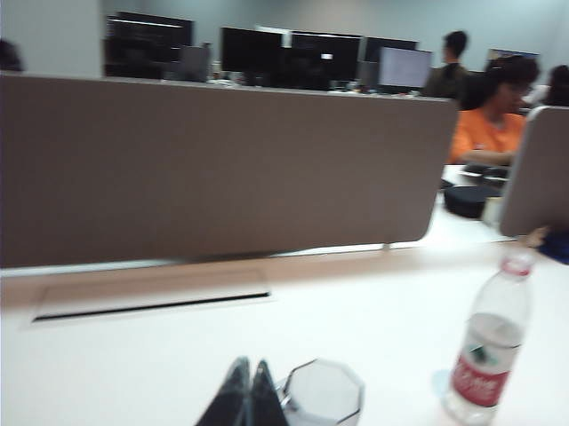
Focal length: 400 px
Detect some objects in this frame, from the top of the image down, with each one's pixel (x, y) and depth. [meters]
computer monitor: [183, 35], 4.217 m
computer monitor: [164, 39], 3.868 m
computer monitor: [373, 45], 4.708 m
computer monitor: [242, 50], 3.790 m
computer monitor: [340, 53], 4.098 m
computer monitor: [124, 58], 2.684 m
computer monitor: [193, 66], 4.030 m
computer monitor: [299, 68], 2.915 m
computer monitor: [401, 69], 4.504 m
clear plastic water bottle: [498, 320], 0.452 m
clear glass cup: [318, 391], 0.448 m

